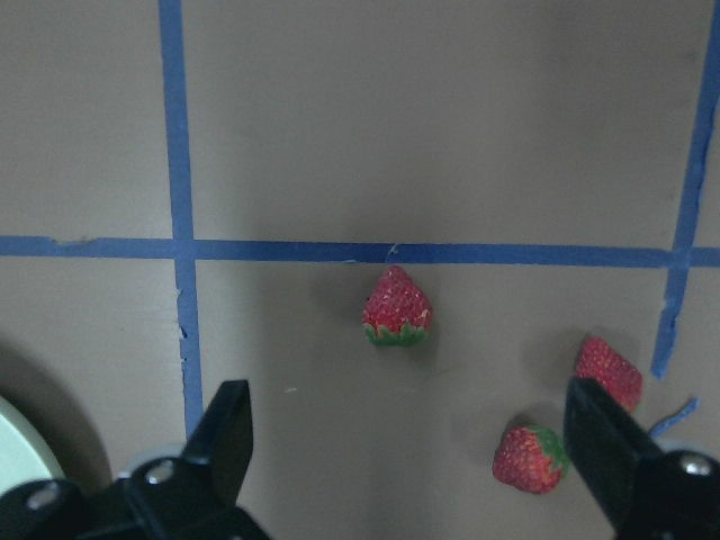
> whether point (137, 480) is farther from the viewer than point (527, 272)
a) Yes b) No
b) No
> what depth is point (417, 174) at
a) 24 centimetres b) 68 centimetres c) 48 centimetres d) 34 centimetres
a) 24 centimetres
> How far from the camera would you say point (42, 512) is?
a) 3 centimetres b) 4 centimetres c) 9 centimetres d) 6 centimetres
c) 9 centimetres
